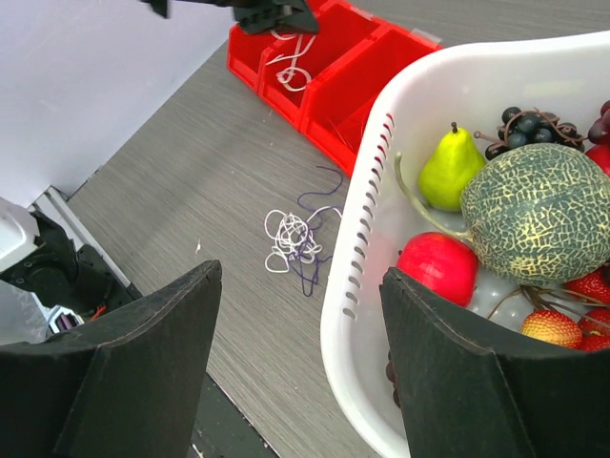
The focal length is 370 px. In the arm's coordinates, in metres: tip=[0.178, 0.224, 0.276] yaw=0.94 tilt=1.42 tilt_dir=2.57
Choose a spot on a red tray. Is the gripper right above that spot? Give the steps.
Red tray: at (356, 52)
Where the gripper would land: (374, 354)
Gap right in the image ≈ 0.006 m (as if seen from straight overhead; perspective puts the point's pixel left of the landing spot)
Gap up in the image ≈ 0.376 m
Image right, in the arm's axes = (cos(yaw), sin(yaw)) = (cos(0.94), sin(0.94)) = (0.590, 0.808)
Image up, in the arm's axes = (-sin(yaw), cos(yaw)) = (-0.808, 0.590)
Move = gap right * image right + gap up * image up = 0.006 * (0.590, 0.808) + 0.376 * (-0.808, 0.590) = (-0.300, 0.227) m
New position = tip + move = (0.178, 0.224) + (-0.300, 0.227) = (-0.122, 0.451) m
Length of the move = sqrt((-0.300)^2 + 0.227^2) = 0.376 m
Lined up (within 0.02 m)? 0.376 >= 0.02, so no
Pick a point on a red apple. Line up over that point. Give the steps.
Red apple: at (435, 258)
Where the gripper would land: (374, 354)
Gap right in the image ≈ 0.054 m
Gap up in the image ≈ 0.083 m
Image right, in the arm's axes = (cos(yaw), sin(yaw)) = (cos(0.94), sin(0.94)) = (0.590, 0.808)
Image up, in the arm's axes = (-sin(yaw), cos(yaw)) = (-0.808, 0.590)
Move = gap right * image right + gap up * image up = 0.054 * (0.590, 0.808) + 0.083 * (-0.808, 0.590) = (-0.035, 0.093) m
New position = tip + move = (0.178, 0.224) + (-0.035, 0.093) = (0.143, 0.317) m
Length of the move = sqrt((-0.035)^2 + 0.093^2) = 0.099 m
Already lined up (within 0.02 m)? 0.099 >= 0.02, so no
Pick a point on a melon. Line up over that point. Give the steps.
Melon: at (537, 204)
Where the gripper would land: (374, 354)
Gap right in the image ≈ 0.130 m
Gap up in the image ≈ 0.093 m
Image right, in the arm's axes = (cos(yaw), sin(yaw)) = (cos(0.94), sin(0.94)) = (0.590, 0.808)
Image up, in the arm's axes = (-sin(yaw), cos(yaw)) = (-0.808, 0.590)
Move = gap right * image right + gap up * image up = 0.130 * (0.590, 0.808) + 0.093 * (-0.808, 0.590) = (0.002, 0.160) m
New position = tip + move = (0.178, 0.224) + (0.002, 0.160) = (0.180, 0.384) m
Length of the move = sqrt(0.002^2 + 0.160^2) = 0.160 m
Already lined up (within 0.02 m)? 0.160 >= 0.02, so no
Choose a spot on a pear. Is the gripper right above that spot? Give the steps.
Pear: at (456, 161)
Where the gripper would land: (374, 354)
Gap right in the image ≈ 0.089 m
Gap up in the image ≈ 0.179 m
Image right, in the arm's axes = (cos(yaw), sin(yaw)) = (cos(0.94), sin(0.94)) = (0.590, 0.808)
Image up, in the arm's axes = (-sin(yaw), cos(yaw)) = (-0.808, 0.590)
Move = gap right * image right + gap up * image up = 0.089 * (0.590, 0.808) + 0.179 * (-0.808, 0.590) = (-0.092, 0.178) m
New position = tip + move = (0.178, 0.224) + (-0.092, 0.178) = (0.086, 0.402) m
Length of the move = sqrt((-0.092)^2 + 0.178^2) = 0.200 m
Lined up (within 0.02 m)? 0.200 >= 0.02, so no
